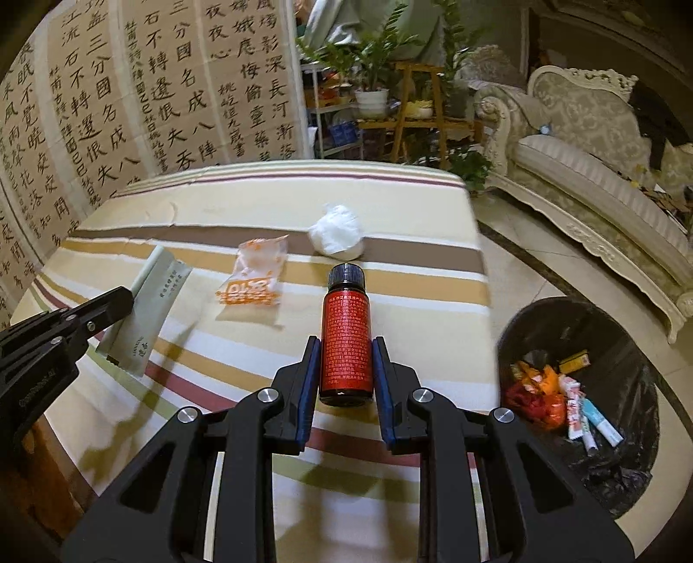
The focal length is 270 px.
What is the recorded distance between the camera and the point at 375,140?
1.42m

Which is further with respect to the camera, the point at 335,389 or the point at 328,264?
the point at 328,264

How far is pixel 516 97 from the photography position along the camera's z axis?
99.9 centimetres

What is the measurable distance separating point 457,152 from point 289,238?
140.5 cm

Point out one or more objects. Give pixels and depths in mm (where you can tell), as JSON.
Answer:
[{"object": "calligraphy screen", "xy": [143, 87]}, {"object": "floor", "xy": [520, 260], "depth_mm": 1073}]

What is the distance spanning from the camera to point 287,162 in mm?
379

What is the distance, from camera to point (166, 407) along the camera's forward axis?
13.1 cm

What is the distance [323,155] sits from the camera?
1.30m

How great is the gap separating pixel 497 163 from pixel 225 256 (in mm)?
1575

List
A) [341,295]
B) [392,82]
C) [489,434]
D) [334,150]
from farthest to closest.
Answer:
1. [334,150]
2. [392,82]
3. [341,295]
4. [489,434]

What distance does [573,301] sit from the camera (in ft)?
0.82

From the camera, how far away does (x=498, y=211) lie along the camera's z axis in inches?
52.85

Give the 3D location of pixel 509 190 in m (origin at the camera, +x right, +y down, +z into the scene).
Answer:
(0.947, -0.519, 1.290)

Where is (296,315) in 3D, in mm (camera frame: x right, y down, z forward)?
(-35, 25, 180)

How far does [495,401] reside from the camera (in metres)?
0.13

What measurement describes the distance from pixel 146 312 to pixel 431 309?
190 mm

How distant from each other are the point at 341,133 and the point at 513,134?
968 mm

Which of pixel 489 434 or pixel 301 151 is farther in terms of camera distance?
pixel 301 151
